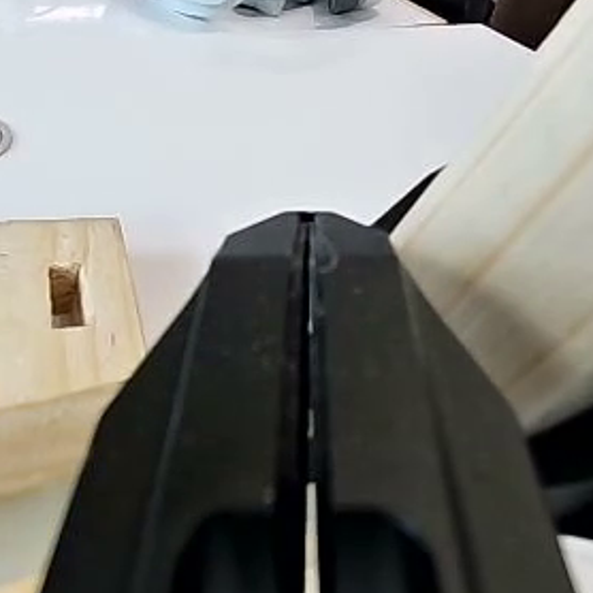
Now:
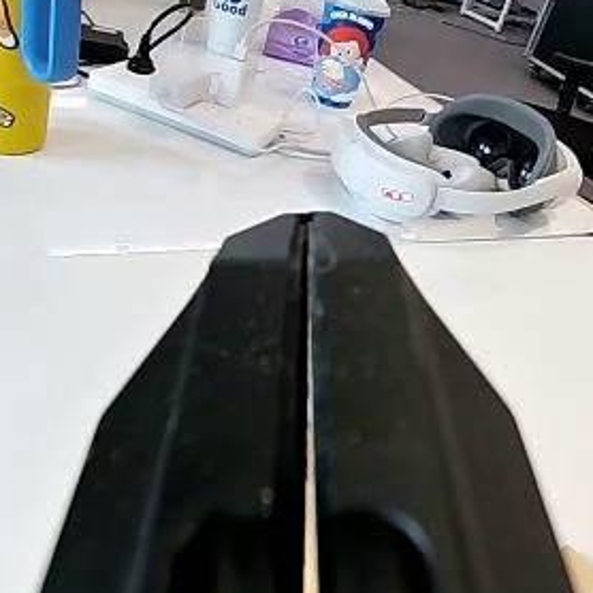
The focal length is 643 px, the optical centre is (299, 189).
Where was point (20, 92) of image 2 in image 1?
out of view
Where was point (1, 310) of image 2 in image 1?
out of view
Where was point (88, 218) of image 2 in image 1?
out of view
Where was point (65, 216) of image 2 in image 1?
out of view
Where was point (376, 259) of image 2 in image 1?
on the gripper
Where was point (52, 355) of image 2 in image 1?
out of view
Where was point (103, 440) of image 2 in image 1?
on the gripper
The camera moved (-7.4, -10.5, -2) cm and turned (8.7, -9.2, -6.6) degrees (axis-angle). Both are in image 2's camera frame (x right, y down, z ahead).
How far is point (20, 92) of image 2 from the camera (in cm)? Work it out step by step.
Match in image 1: out of view, so can't triangulate
Estimated depth ≈ 56.2 cm
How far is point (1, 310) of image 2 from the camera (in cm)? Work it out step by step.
Match in image 1: out of view, so can't triangulate
Estimated depth ≈ 41.0 cm
